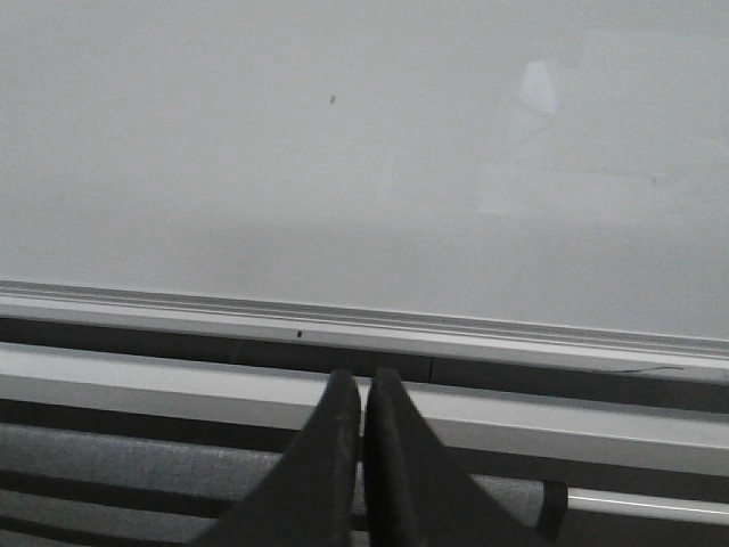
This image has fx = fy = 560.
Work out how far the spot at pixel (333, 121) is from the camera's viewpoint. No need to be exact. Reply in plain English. Maybe 0.21 meters.
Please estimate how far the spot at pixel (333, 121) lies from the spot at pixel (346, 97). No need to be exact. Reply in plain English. Straight line: 0.01 meters.
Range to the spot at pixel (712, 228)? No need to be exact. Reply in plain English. Somewhere near 0.21 meters.
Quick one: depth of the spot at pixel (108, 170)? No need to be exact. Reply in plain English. It's roughly 0.24 meters from the lens.
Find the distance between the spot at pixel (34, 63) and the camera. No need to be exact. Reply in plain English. Close to 0.22 meters.
